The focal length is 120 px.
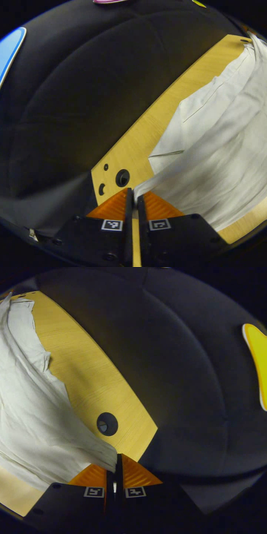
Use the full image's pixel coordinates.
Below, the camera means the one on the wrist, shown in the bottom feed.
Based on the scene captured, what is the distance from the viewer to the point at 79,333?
0.26 meters

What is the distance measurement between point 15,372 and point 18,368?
0.50 inches

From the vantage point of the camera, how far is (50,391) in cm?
17.3

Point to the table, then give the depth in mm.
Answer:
(83, 367), 253 mm

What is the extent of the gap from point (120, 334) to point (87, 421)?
0.23 metres

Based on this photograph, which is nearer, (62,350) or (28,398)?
(28,398)

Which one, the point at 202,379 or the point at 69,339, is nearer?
the point at 202,379

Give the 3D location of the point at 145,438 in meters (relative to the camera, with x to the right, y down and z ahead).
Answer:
(0.038, 0.125, 0.330)

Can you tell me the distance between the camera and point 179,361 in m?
0.20

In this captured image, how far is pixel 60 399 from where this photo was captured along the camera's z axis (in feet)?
0.62

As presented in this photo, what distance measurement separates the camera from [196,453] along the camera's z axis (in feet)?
0.98

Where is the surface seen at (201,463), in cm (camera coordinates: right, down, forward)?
(23.0, 21.8, 28.2)

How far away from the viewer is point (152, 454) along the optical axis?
41.9 cm

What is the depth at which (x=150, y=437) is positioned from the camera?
1.130ft

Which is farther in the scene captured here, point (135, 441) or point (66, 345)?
point (135, 441)

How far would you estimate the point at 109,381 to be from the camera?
29.8 centimetres

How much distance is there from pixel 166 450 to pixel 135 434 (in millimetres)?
166

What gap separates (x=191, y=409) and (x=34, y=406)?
31.7cm

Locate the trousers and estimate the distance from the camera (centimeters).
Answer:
(12,397), 12.0 centimeters
